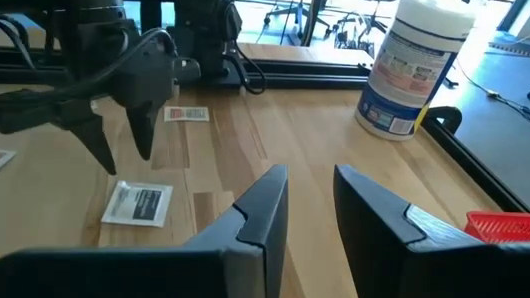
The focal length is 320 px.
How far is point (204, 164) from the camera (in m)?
0.40
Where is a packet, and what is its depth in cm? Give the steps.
Position in the image: (138, 202)
Opposite edges: (109, 201), (168, 207)
Span in the image = sqrt((168 - 109)^2 + (207 - 201)^2) = 59 px
Physical span: about 6.0 cm
Depth = focal length * physical span / span in the image = 320 * 6.0 / 59 = 32.5 cm
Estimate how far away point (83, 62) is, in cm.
26.7
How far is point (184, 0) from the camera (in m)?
0.46
